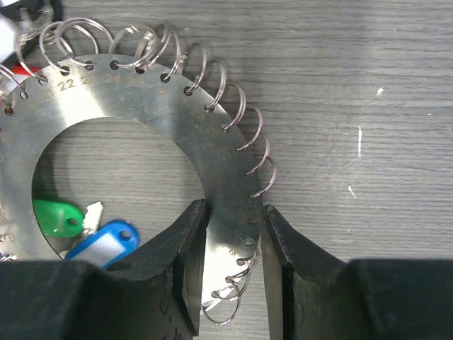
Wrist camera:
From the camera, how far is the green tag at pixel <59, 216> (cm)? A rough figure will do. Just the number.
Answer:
16
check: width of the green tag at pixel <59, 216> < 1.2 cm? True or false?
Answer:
false
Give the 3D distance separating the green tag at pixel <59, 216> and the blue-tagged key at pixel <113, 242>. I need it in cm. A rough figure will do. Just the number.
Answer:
3
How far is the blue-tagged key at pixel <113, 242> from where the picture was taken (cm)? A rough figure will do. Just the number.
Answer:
17
